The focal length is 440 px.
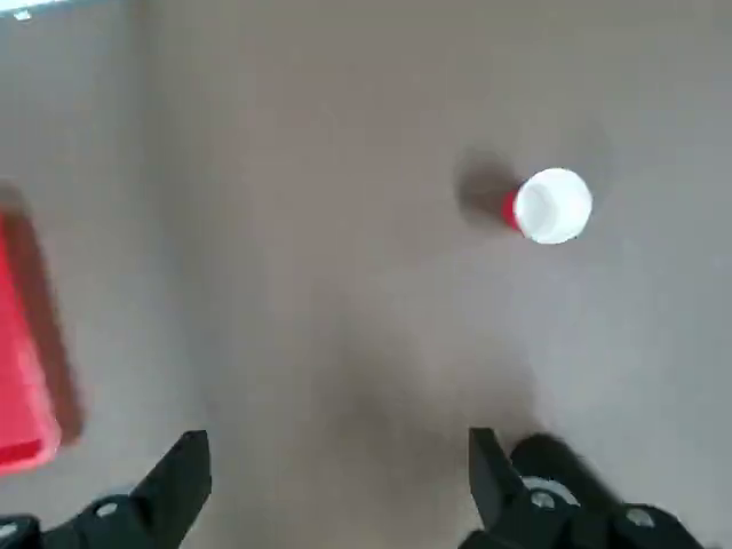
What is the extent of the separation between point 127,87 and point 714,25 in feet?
2.196

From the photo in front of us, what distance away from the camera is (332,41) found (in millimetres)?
499

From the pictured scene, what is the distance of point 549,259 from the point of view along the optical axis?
0.523m

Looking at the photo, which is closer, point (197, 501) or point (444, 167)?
point (197, 501)

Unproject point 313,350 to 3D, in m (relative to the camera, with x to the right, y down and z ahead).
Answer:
(-0.064, 0.089, 0.531)

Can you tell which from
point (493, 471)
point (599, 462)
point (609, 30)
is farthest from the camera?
point (599, 462)

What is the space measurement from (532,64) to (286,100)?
284mm

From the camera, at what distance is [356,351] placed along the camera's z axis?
0.532 metres

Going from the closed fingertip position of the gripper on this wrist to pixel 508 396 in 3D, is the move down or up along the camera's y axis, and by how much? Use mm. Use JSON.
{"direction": "down", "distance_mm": 91}

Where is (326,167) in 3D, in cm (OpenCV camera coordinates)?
(-4.7, -12.6, 51.2)

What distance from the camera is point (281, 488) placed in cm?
54.6

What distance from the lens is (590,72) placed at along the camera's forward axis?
50.4 centimetres

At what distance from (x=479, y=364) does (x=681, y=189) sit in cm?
31.3

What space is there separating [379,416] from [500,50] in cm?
45.1

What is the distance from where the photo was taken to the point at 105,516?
94 millimetres

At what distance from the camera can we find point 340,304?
0.527 metres

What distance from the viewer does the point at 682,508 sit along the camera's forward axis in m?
0.550

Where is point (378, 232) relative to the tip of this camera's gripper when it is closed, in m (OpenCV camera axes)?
(0.021, -0.106, 0.364)

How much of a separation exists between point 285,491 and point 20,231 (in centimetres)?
44.3

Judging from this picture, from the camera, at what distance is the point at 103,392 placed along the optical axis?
20.98 inches

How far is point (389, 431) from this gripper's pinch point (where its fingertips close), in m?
0.410

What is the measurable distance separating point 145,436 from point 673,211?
27.12 inches

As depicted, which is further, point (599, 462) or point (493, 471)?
point (599, 462)

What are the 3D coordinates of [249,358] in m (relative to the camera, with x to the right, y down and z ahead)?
(-0.141, 0.099, 0.531)

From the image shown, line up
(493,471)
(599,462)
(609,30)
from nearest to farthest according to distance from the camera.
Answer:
1. (493,471)
2. (609,30)
3. (599,462)

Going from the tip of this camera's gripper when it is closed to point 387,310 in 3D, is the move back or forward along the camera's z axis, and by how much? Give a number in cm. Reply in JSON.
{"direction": "forward", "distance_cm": 37.2}
